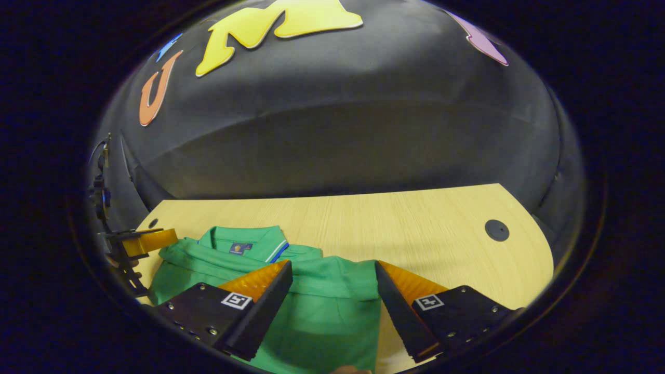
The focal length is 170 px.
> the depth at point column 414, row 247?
Close to 194 millimeters.
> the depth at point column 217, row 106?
Close to 218 millimeters.
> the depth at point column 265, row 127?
Close to 250 millimeters.
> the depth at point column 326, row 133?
Close to 259 millimeters.
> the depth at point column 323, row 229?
Close to 250 millimeters.
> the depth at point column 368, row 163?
Close to 294 millimeters.
